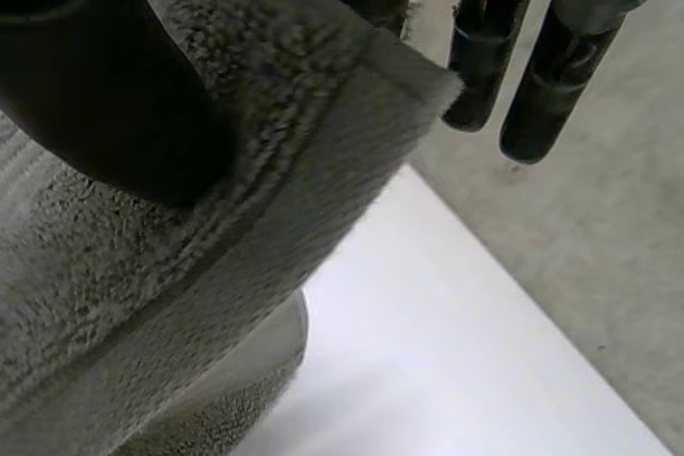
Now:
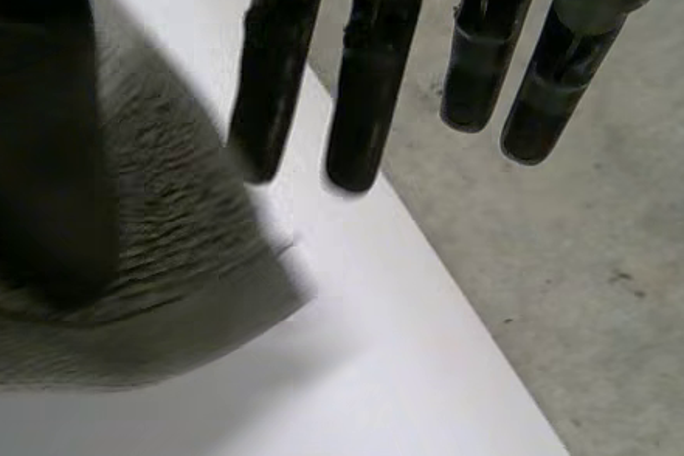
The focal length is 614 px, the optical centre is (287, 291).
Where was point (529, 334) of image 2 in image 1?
[621, 357]
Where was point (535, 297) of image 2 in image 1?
[622, 325]
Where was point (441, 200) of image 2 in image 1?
[529, 255]
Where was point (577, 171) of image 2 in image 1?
[640, 219]
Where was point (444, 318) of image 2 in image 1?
[539, 356]
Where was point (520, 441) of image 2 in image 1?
[616, 449]
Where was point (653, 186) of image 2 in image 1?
out of view
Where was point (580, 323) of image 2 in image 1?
[665, 344]
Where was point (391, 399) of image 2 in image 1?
[492, 430]
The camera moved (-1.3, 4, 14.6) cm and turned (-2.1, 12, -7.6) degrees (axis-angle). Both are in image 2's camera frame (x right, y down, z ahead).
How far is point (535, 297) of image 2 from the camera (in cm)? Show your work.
Same point in image 1: (622, 325)
Lens distortion: small
With the camera's turn undone = (622, 325) rotated by (2.1, -12, 7.6) degrees = (465, 333)
Shift in x = 465 − 535 = -70 px
Pixels from centre = 465 − 287 = 178 px
Depth = (focal length × move right − pixels from centre × move ahead) / shift = (614 × (-1.3) − 178 × 14.6) / (-70) = (-798.2 − 2598.8) / (-70) = -3397 / (-70) = 48.5 cm
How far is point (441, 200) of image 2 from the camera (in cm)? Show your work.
Same point in image 1: (529, 255)
Lens distortion: small
With the camera's turn undone = (529, 255) rotated by (2.1, -12, 7.6) degrees = (394, 257)
Shift in y = 257 − 200 = 57 px
Pixels from centre = 257 − 291 = -34 px
Depth = (focal length × move down − pixels from centre × move ahead) / shift = (614 × 4 − (-34) × 14.6) / 57 = (2456 − (-496.4)) / 57 = 2952.4 / 57 = 51.8 cm
